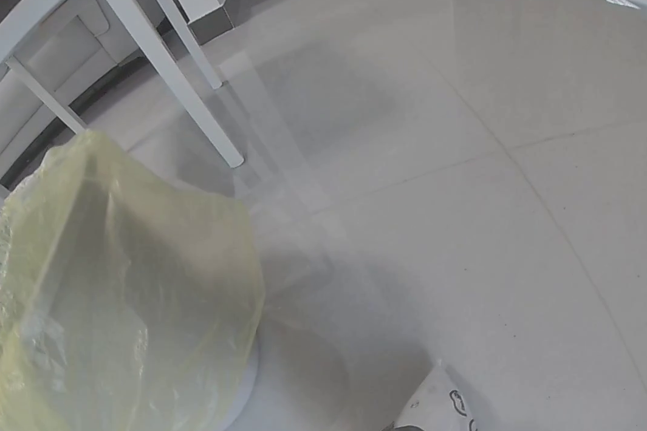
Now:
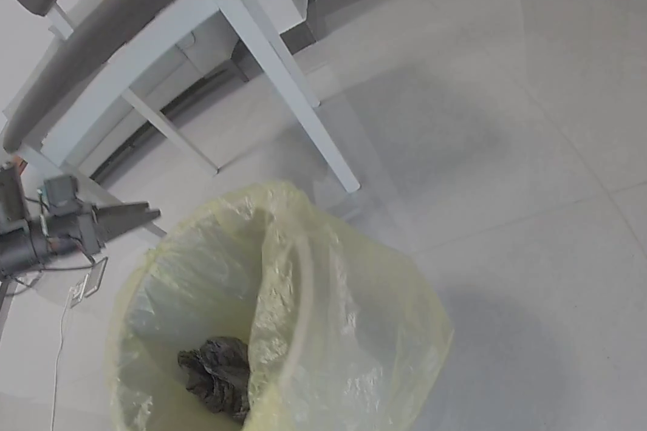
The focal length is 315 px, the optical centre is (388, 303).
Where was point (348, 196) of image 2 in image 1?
[233, 171]
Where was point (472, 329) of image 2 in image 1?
[347, 300]
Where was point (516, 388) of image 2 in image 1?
[395, 364]
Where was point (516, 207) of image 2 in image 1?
[402, 168]
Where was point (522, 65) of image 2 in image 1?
[428, 37]
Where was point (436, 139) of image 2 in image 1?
[328, 109]
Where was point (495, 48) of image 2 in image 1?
[404, 24]
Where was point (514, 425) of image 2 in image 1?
[394, 408]
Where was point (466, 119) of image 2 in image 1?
[361, 88]
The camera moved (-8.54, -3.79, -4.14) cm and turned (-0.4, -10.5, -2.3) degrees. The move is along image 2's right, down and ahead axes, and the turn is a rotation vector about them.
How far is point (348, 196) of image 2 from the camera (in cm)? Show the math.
Same point in image 1: (233, 171)
Lens distortion: too large to triangulate
Depth by eye ≈ 54.0 cm
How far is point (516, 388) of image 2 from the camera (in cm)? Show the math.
Same point in image 1: (395, 364)
Lens distortion: too large to triangulate
Depth by eye ≈ 33.5 cm
